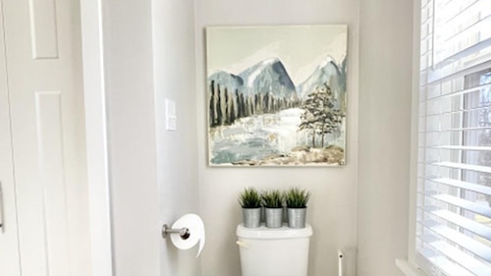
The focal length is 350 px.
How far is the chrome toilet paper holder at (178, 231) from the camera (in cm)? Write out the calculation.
Edge pixels: (161, 230), (190, 234)
Physical span ≈ 11.1 cm
Span in pixels = √((190 − 161)² + (234 − 230)²) = 29 px
Depth = focal length × physical span / span in pixels = 350 × 11.1 / 29 = 134.0 cm
